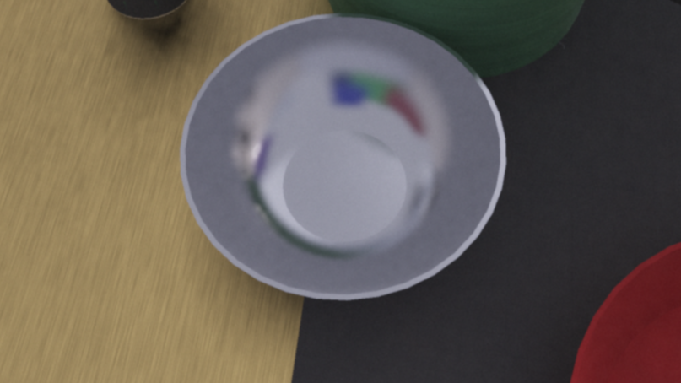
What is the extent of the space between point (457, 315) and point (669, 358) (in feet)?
0.404

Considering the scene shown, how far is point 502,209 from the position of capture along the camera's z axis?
488mm

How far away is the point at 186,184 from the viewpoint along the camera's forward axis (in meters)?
0.437

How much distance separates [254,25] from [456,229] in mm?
220

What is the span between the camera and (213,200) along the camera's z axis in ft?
1.498

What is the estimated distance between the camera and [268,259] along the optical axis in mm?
450

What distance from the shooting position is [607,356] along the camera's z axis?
0.429 meters

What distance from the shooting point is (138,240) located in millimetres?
486

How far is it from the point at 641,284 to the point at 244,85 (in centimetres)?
26.5

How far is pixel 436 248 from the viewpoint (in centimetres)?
44.6

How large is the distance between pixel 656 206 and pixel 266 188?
0.249 metres

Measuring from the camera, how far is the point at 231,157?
0.483 m

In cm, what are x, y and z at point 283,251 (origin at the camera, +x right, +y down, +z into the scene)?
(-3.5, 3.6, 46.5)

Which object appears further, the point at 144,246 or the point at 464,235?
the point at 144,246

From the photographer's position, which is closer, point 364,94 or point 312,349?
point 312,349

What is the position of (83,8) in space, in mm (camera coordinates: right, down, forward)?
(-187, -133, 566)

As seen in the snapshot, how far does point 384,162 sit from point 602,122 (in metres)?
0.150

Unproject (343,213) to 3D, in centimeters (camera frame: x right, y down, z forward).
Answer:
(0.2, 1.4, 48.6)

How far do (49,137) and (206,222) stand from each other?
0.159m

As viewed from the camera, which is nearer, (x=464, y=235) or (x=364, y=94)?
(x=464, y=235)

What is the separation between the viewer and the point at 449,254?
42.3 cm
